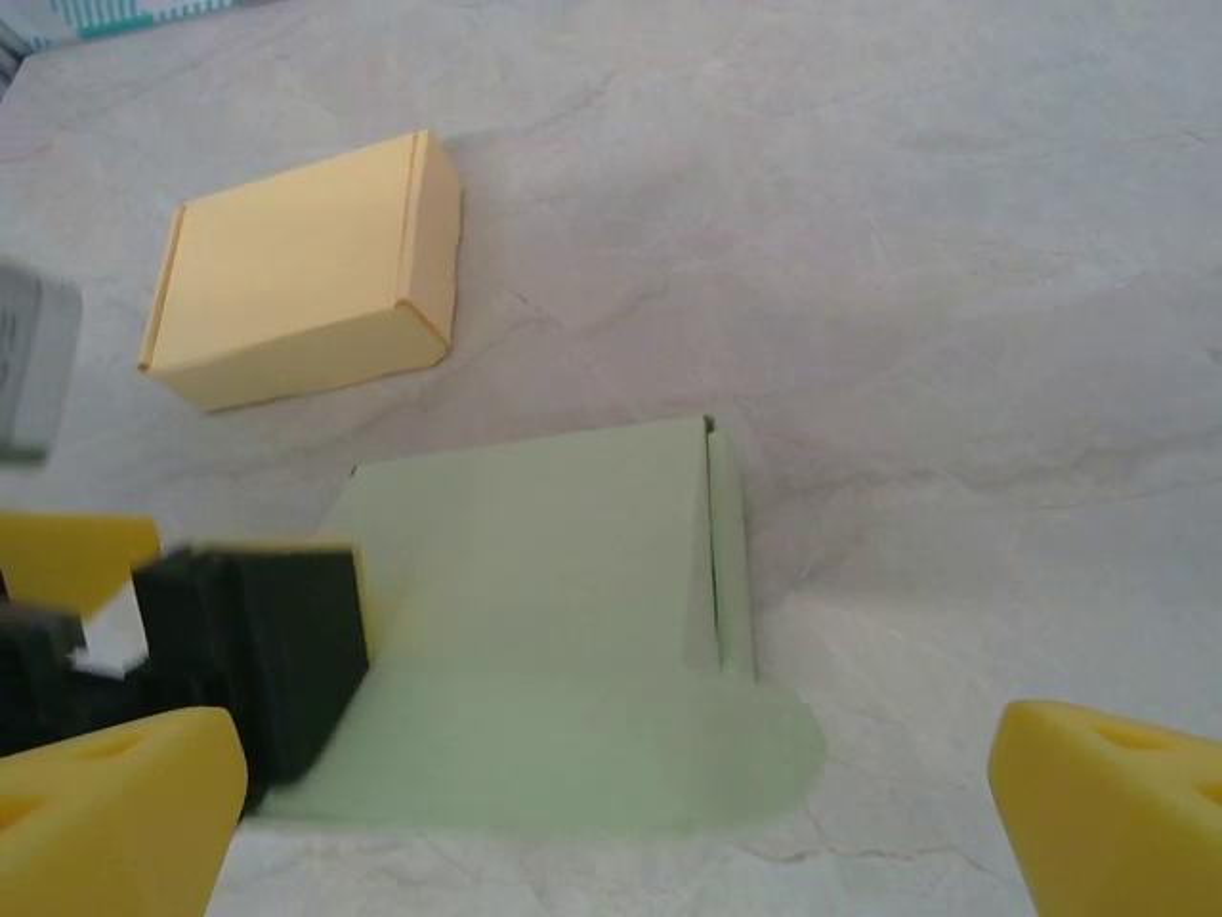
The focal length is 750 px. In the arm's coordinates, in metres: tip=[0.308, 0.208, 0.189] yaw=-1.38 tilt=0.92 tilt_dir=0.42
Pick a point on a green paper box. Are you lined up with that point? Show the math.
Green paper box: at (535, 554)
Where the gripper would land if it went straight down: (772, 778)
Gap right in the picture ≈ -0.058 m
Gap up in the picture ≈ 0.063 m
Picture right, in the arm's axes = (cos(yaw), sin(yaw)) = (cos(-1.38), sin(-1.38)) = (0.190, -0.982)
Picture up, in the arm's axes = (-sin(yaw), cos(yaw)) = (0.982, 0.190)
Move = gap right × picture right + gap up × picture up = -0.058 × (0.190, -0.982) + 0.063 × (0.982, 0.190) = (0.051, 0.069) m
New position = tip + move = (0.308, 0.208) + (0.051, 0.069) = (0.359, 0.277) m
Length of the move = √(0.051² + 0.069²) = 0.086 m
Lined up (within 0.02 m)? 0.086 ≥ 0.02, so no
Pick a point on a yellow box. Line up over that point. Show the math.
Yellow box: at (306, 268)
Where the gripper would land if it went straight down: (772, 778)
Gap right in the picture ≈ -0.186 m
Gap up in the picture ≈ 0.222 m
Picture right, in the arm's axes = (cos(yaw), sin(yaw)) = (cos(-1.38), sin(-1.38)) = (0.190, -0.982)
Picture up, in the arm's axes = (-sin(yaw), cos(yaw)) = (0.982, 0.190)
Move = gap right × picture right + gap up × picture up = -0.186 × (0.190, -0.982) + 0.222 × (0.982, 0.190) = (0.183, 0.225) m
New position = tip + move = (0.308, 0.208) + (0.183, 0.225) = (0.491, 0.433) m
Length of the move = √(0.183² + 0.225²) = 0.290 m
Lined up before moving (within 0.02 m)? 0.290 ≥ 0.02, so no
